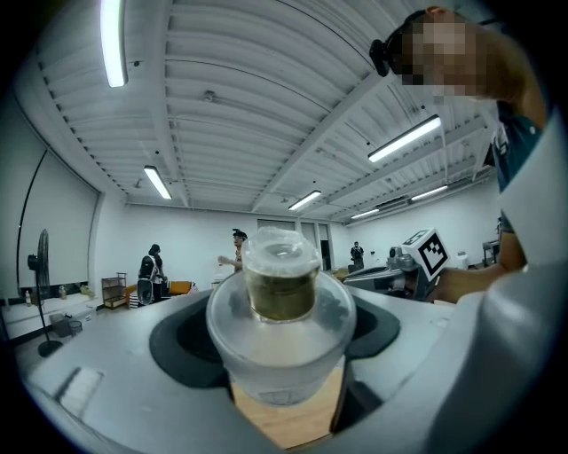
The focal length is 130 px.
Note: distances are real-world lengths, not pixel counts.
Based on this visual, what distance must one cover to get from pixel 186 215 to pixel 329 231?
5588 millimetres

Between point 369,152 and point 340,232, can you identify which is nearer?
point 369,152

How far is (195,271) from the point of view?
10.739 ft

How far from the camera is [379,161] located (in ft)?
7.508

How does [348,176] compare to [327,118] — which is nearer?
[327,118]

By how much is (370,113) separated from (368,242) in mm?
5788

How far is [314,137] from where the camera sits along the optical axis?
163.3 centimetres

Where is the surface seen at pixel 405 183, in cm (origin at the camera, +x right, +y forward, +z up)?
(371.0, 313.1, 129.3)

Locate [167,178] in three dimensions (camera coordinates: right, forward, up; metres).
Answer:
(-2.463, 2.271, 1.030)

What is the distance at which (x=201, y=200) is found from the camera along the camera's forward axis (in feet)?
11.671

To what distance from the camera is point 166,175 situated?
2.158 meters

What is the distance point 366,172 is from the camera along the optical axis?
8.862 ft

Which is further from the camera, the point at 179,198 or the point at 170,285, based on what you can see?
the point at 179,198

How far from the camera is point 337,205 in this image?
453.2cm

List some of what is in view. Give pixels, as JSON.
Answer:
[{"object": "container", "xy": [281, 302]}]

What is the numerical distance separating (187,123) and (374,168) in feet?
11.640

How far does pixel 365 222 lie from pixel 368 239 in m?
0.863

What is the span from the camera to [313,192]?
114.64 inches
